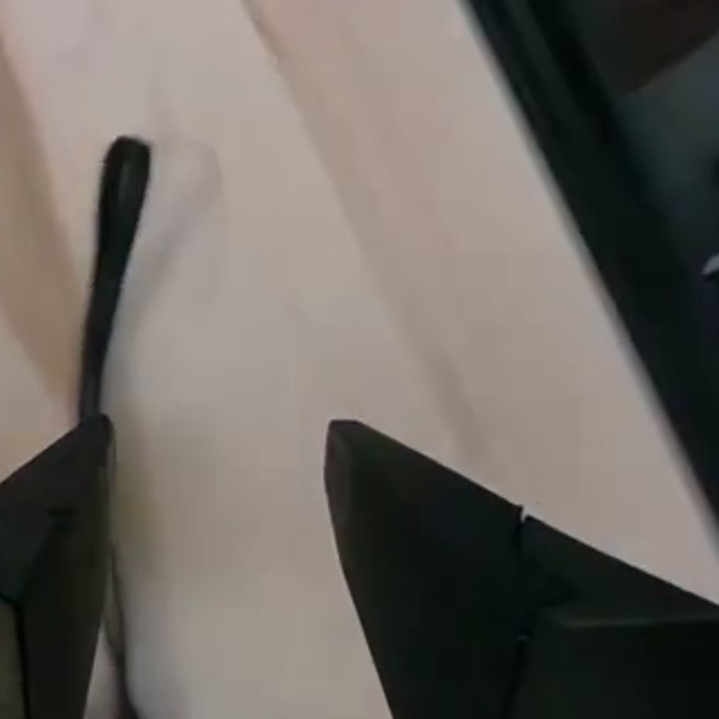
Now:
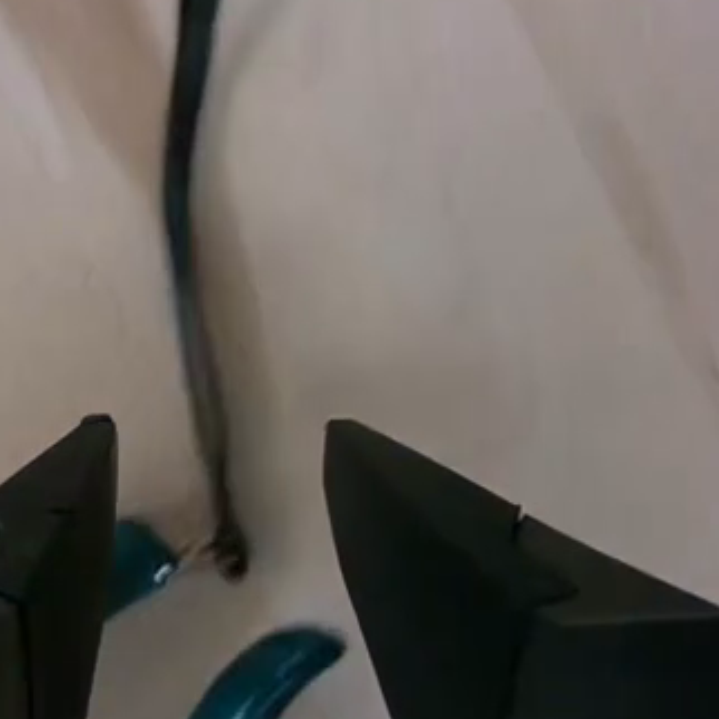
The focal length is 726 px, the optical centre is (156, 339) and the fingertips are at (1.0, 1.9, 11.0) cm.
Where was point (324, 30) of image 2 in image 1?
[220, 265]
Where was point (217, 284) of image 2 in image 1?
[123, 475]
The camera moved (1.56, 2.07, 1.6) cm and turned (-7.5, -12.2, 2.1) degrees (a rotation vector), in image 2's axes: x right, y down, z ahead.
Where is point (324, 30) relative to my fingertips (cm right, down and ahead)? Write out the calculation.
Same point in image 1: (220, 265)
Lens distortion: small
With the camera's turn undone = (220, 265) rotated by (7.5, 12.2, -2.1) degrees = (380, 156)
Shift in y = 156 - 30 = 126 px
Pixels from centre = 156 - 339 = -183 px
Depth = (focal length × move down - pixels from centre × move ahead) / shift = (726 × 2.07 - (-183) × 1.6) / 126 = (1502.82 - (-292.8)) / 126 = 1795.62 / 126 = 14.3 cm
Right of the camera = (x - centre x) × depth / focal length = (324 - 156) × 14.3 / 726 = 3.3 cm
Down from the camera = (y - centre y) × depth / focal length = (30 - 339) × 14.3 / 726 = -6.1 cm
Offset = (right, down, depth) - fingertips = (3.3, -6.1, 14.3) - (1.0, 1.9, 11.0) = (2.3, -8.0, 3.3) cm
Between the fingers? no
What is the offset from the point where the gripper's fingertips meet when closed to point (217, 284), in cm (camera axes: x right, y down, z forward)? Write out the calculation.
Same point in image 1: (123, 475)
Lens distortion: small
With the camera's turn undone = (123, 475) rotated by (7.5, 12.2, -2.1) degrees = (282, 378)
Shift in y = 378 - 284 = 94 px
Pixels from centre = 378 - 339 = 39 px
Depth = (focal length × move down - pixels from centre × move ahead) / shift = (726 × 2.07 - 39 × 1.6) / 94 = (1502.82 - 62.4) / 94 = 1440.42 / 94 = 15.3 cm
Right of the camera = (x - centre x) × depth / focal length = (217 - 156) × 15.3 / 726 = 1.3 cm
Down from the camera = (y - centre y) × depth / focal length = (284 - 339) × 15.3 / 726 = -1.2 cm
Offset = (right, down, depth) - fingertips = (1.3, -1.2, 15.3) - (1.0, 1.9, 11.0) = (0.3, -3.1, 4.3) cm
Between the fingers? no
